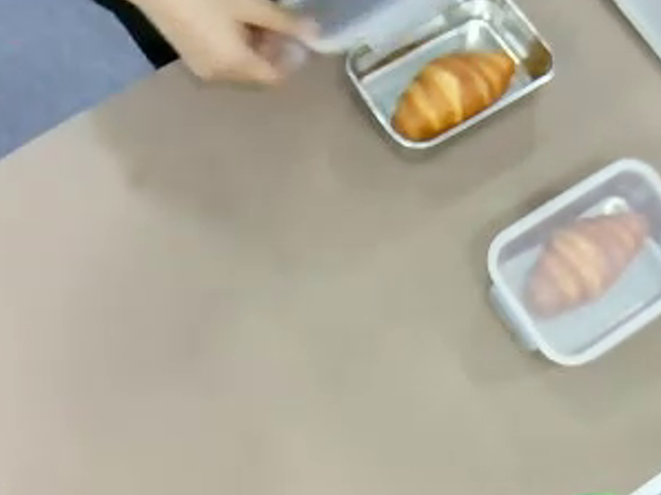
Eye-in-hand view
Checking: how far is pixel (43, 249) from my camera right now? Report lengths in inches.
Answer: 29.7in
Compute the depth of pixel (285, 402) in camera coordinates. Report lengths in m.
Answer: 0.705m
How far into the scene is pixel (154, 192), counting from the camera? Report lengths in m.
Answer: 0.768m
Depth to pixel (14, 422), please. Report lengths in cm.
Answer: 70.5cm
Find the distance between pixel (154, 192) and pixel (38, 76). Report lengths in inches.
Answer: 49.5in
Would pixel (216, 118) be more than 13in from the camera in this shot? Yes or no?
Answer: yes
